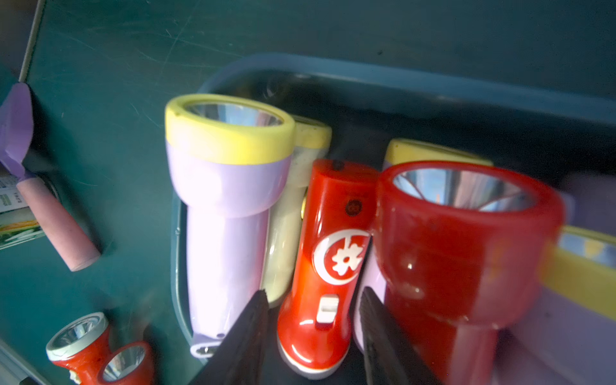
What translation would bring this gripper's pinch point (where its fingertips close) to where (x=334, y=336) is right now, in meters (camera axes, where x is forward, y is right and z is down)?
(0.018, 0.009, 0.022)

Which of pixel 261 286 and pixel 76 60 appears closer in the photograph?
pixel 261 286

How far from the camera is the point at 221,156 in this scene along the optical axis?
7.4 cm

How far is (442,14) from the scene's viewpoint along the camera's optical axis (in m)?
0.118

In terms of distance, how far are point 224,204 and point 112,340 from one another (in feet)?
1.108

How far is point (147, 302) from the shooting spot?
239mm

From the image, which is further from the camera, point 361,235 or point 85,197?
point 85,197

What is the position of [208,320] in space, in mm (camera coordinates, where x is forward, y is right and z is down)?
(105, -48, 61)

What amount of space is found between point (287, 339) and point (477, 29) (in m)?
0.183

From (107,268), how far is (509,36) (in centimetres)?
39.5

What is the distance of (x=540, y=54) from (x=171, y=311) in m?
0.345

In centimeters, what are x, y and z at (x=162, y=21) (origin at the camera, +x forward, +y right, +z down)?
(17.1, -11.5, -12.1)

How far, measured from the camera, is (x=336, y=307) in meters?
0.109

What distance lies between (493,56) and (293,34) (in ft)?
0.382

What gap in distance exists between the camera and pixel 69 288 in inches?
11.00

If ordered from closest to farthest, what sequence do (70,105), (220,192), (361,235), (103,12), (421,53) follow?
(220,192), (361,235), (421,53), (103,12), (70,105)

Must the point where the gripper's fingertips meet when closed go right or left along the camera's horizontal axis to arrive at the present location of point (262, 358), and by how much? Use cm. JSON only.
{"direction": "left", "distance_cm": 2.3}

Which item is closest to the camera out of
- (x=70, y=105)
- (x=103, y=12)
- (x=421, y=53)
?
(x=421, y=53)

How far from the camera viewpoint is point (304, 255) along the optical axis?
0.105m

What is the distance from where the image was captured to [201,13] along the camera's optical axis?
161 mm

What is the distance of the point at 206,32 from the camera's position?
0.532 ft

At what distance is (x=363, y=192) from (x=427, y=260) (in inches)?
1.40

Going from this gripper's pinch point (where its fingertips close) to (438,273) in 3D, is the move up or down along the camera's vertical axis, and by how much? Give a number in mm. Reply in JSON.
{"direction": "up", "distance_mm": 27}

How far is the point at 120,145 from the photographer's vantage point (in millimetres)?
208

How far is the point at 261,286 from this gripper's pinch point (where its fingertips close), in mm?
34

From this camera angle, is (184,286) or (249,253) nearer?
(249,253)

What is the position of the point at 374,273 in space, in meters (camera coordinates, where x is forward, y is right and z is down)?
(0.112, 0.036, 0.042)
